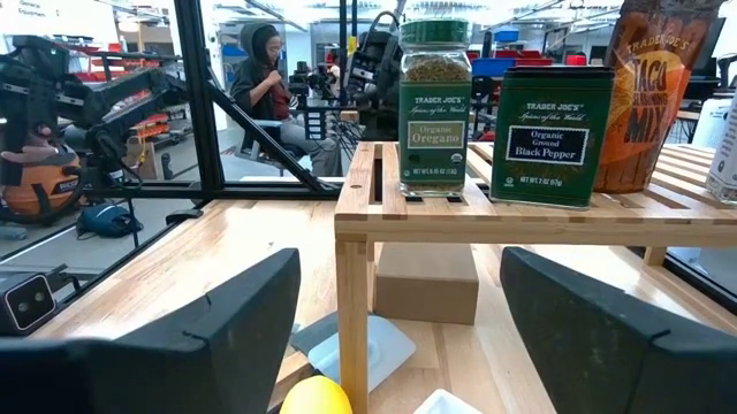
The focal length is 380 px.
Gripper-to-packet alignment offset, please. Reply in plain English. Needs 0.173 m right and 0.041 m up to point at the packet.
In the wrist cam view, is the jar up or down from where the gripper points, and by how much? Tell me briefly. 0.034 m up in the wrist view.
Along the approach direction, how far is the jar past the fingertips? Answer in a sentence. It's 0.136 m.
how far do I still have to push forward to be even with the box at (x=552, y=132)
Tell me briefly. About 0.128 m along the axis.
Compute the x-y correction (tool frame, no approach) needed to point the gripper at the box. Tell me briefly. 0.100 m right and 0.019 m up, then it's aligned.
